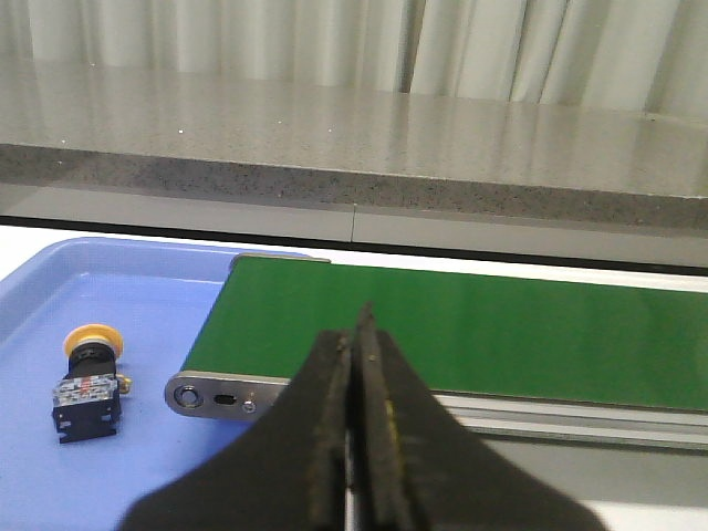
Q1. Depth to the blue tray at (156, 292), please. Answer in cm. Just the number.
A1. 50.6

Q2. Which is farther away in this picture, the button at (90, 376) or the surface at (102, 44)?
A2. surface at (102, 44)

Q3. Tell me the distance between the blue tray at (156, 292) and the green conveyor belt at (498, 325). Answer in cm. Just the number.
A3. 31.2

